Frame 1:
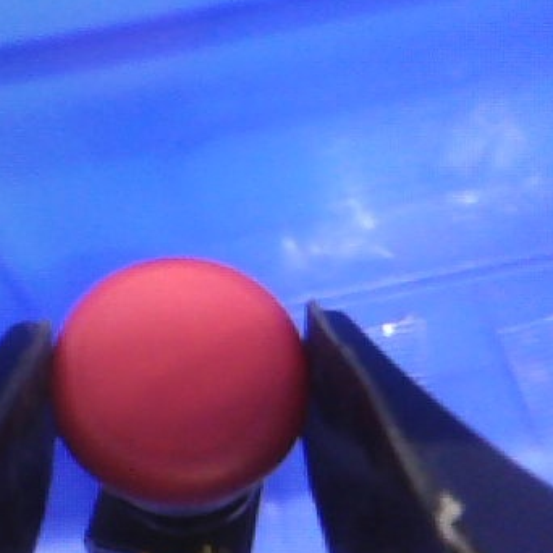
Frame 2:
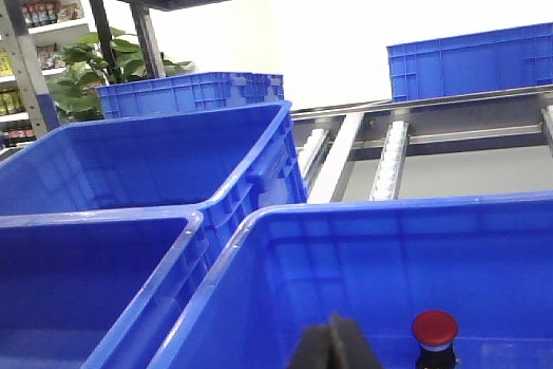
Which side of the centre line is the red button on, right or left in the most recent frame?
right
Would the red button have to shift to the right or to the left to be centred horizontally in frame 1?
right
